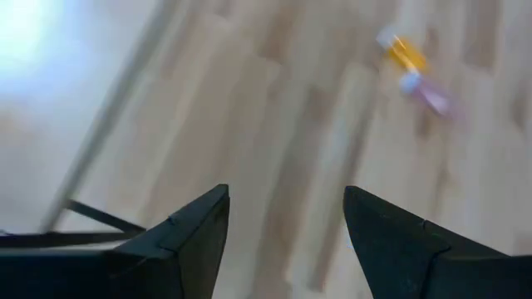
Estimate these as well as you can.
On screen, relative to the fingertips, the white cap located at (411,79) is higher.
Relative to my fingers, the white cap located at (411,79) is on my right.
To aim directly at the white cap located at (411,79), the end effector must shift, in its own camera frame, up.
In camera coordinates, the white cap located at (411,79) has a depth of 337 mm.
